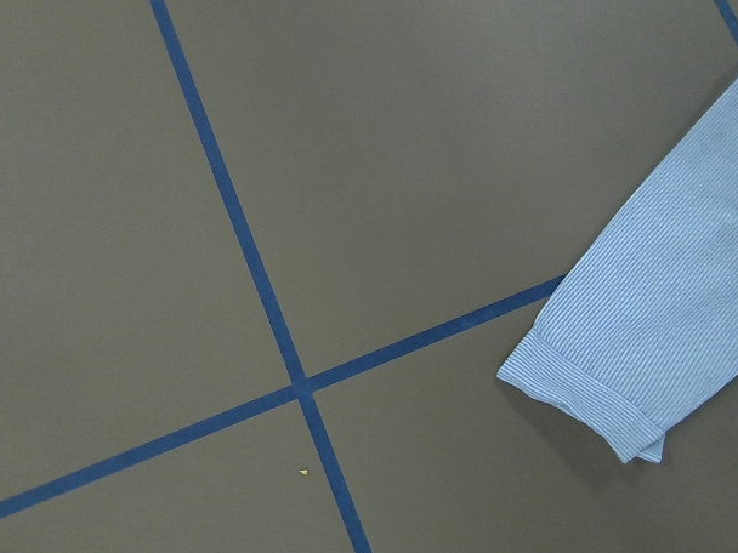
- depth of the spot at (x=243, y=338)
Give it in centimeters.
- 37.5 centimeters
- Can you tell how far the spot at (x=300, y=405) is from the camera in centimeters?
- 37.1 centimeters
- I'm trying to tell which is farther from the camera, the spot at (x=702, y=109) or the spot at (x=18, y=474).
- the spot at (x=702, y=109)
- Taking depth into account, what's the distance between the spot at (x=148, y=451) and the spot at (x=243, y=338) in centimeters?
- 9.2 centimeters
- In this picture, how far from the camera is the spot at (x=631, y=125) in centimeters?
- 40.9 centimeters
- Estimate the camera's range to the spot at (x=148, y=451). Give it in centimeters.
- 36.3 centimeters
